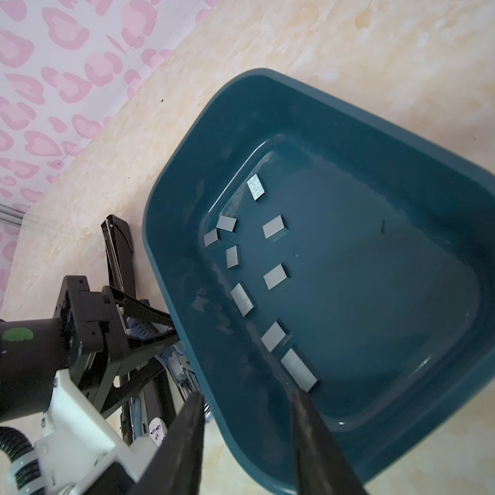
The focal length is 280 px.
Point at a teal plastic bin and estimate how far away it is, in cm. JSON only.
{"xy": [452, 205], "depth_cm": 13.4}
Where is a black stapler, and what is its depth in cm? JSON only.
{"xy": [116, 239], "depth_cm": 36.1}
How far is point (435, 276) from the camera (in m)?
0.159
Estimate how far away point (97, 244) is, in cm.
44.5
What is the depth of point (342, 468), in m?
0.061
